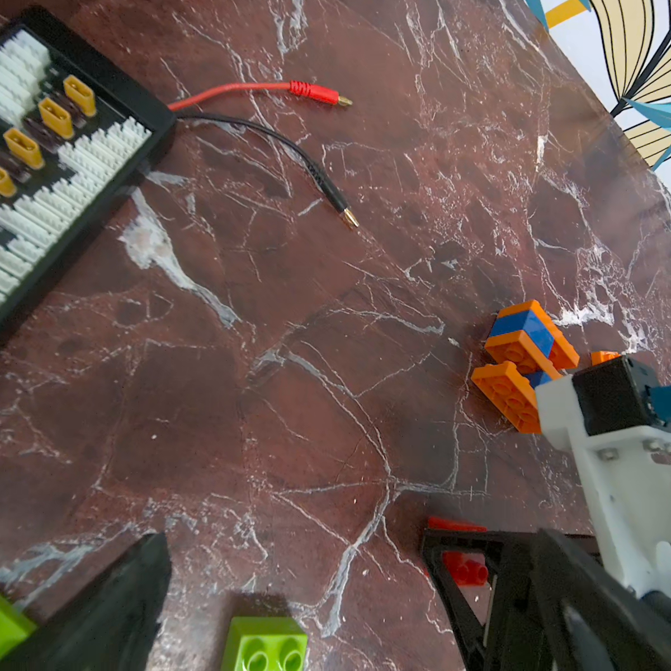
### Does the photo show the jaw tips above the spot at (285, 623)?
yes

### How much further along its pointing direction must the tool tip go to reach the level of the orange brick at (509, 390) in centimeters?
15.9 centimetres

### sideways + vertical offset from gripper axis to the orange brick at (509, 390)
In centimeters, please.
right 11.4 centimetres, down 6.5 centimetres

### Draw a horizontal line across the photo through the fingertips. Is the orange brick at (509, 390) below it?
no

